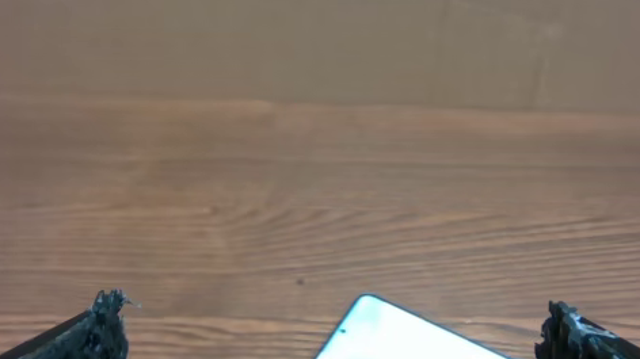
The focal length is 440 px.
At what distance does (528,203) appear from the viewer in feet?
1.371

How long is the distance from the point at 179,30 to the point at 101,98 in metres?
0.142

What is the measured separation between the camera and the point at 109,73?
0.596 m

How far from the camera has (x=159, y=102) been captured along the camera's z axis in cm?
59.1

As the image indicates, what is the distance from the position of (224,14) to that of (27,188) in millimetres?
298

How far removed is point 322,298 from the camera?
0.313m

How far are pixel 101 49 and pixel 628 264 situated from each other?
632 millimetres

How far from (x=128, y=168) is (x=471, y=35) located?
1.464 feet

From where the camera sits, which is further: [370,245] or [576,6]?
[576,6]

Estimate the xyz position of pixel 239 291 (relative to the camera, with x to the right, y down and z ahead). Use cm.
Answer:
(-5.7, 8.0, 31.6)

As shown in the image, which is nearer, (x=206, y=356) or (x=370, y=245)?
(x=206, y=356)

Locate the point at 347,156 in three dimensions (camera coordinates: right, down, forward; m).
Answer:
(0.031, -0.026, 0.487)

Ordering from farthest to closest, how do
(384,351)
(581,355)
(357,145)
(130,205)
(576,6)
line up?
(576,6) → (357,145) → (130,205) → (384,351) → (581,355)

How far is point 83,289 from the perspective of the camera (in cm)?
31.5

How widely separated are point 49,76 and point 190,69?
189 mm

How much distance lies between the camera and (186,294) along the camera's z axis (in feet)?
1.030

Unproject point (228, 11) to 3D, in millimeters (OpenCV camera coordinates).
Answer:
(-114, -211, 554)

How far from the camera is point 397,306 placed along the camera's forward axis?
29.9 centimetres

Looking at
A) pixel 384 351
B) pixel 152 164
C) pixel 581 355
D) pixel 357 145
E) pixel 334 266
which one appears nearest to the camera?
pixel 581 355

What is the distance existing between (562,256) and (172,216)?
332 mm

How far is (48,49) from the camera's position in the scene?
0.579 m

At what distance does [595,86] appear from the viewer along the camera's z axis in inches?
23.72

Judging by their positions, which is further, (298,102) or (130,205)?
(298,102)
